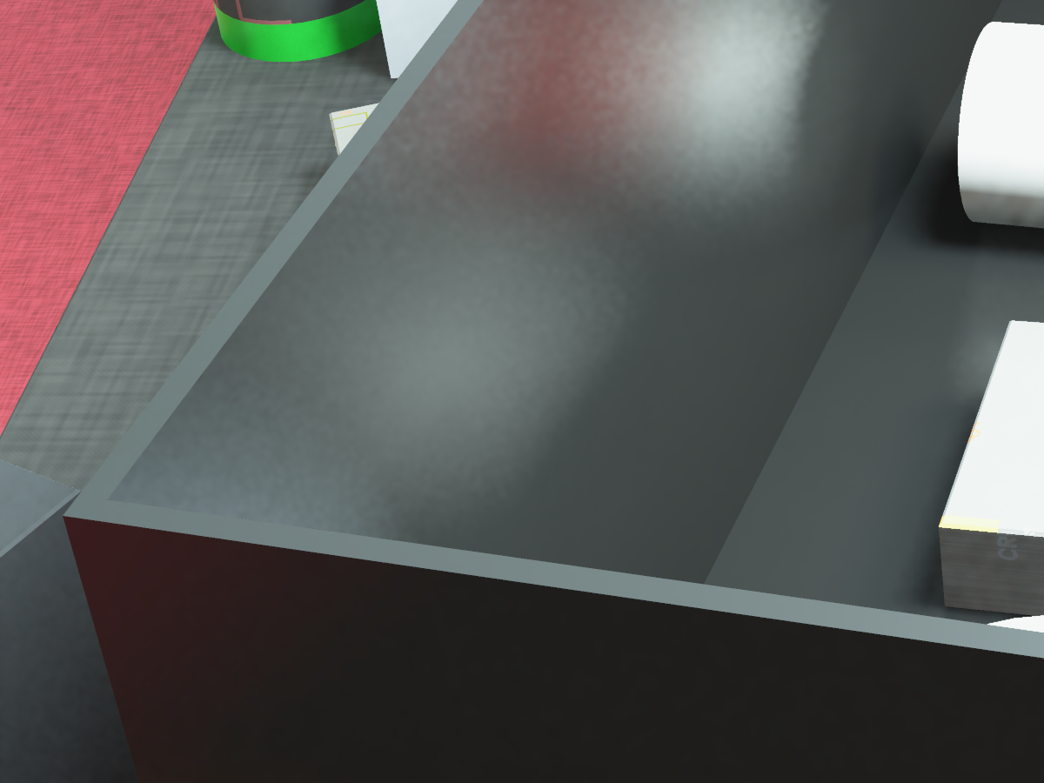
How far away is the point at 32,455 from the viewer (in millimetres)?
923

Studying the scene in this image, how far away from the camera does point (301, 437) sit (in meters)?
0.593

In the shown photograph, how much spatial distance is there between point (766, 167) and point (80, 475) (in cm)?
22.5

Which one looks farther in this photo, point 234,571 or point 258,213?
point 258,213

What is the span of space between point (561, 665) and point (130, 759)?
0.994 feet

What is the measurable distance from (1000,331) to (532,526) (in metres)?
0.240

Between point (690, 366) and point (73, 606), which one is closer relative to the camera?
point (73, 606)

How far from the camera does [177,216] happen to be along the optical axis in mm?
1021

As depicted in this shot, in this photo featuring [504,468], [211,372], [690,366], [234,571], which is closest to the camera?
[234,571]

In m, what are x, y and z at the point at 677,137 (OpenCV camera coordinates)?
(0.038, -0.063, 0.769)

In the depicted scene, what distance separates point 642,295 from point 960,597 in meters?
0.121

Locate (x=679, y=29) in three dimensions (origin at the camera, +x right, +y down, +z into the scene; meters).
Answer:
(0.039, -0.088, 0.762)

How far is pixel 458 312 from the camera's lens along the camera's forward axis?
656 mm

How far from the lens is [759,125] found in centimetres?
82.8

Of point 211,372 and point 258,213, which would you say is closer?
point 211,372

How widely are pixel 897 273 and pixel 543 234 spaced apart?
0.260 meters

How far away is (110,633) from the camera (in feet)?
1.767

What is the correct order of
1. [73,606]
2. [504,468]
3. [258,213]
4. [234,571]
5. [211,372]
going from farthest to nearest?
[258,213] > [73,606] > [504,468] > [211,372] > [234,571]

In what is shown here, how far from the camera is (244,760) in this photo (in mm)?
546

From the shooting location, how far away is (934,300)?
917mm

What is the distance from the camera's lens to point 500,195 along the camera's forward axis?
67.0 cm

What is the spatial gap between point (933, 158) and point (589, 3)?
0.976 feet

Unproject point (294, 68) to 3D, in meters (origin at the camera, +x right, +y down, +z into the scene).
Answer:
(-0.079, -0.113, 1.090)
